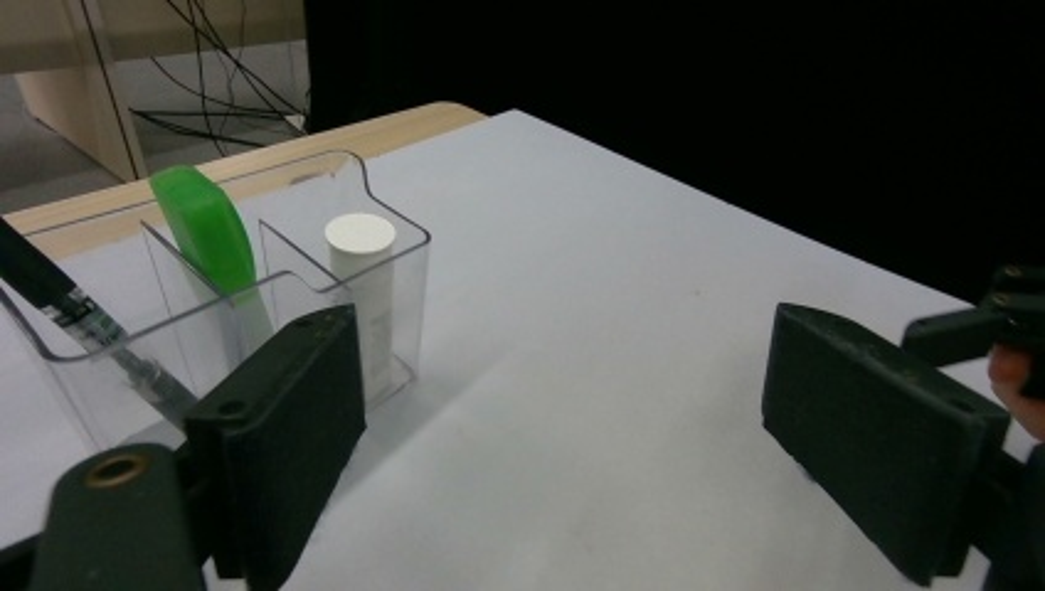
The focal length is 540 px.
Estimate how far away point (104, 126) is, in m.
1.461
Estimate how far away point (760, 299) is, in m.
0.385
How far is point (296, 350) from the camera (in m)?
0.080
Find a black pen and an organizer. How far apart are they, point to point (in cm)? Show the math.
Black pen: at (30, 272), depth ≈ 15.3 cm
Organizer: at (198, 328), depth ≈ 15.3 cm
Offset across the image ≈ 5.1 cm
Depth offset = 15.3 - 15.3 = 0.0 cm
Total distance = sqrt(offset across the image^2 + depth offset^2) = sqrt(5.1^2 + 0.0^2) = 5.1 cm
